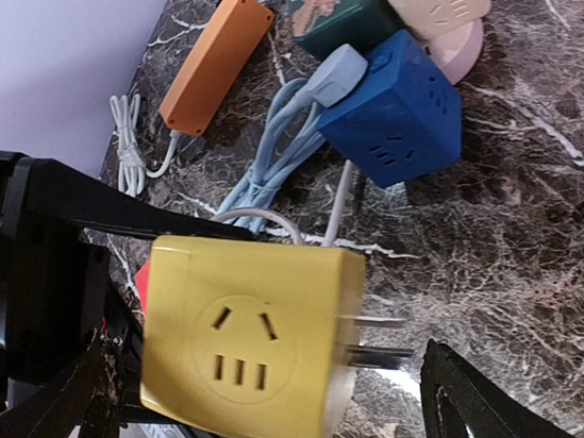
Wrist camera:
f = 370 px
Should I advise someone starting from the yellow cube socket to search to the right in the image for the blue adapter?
Yes
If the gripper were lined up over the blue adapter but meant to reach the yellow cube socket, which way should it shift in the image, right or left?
Left
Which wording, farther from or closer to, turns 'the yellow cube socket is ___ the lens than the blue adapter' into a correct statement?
Closer to
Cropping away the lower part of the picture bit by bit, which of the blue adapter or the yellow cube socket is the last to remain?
The blue adapter
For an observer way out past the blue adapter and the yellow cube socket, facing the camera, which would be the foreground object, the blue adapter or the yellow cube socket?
The blue adapter
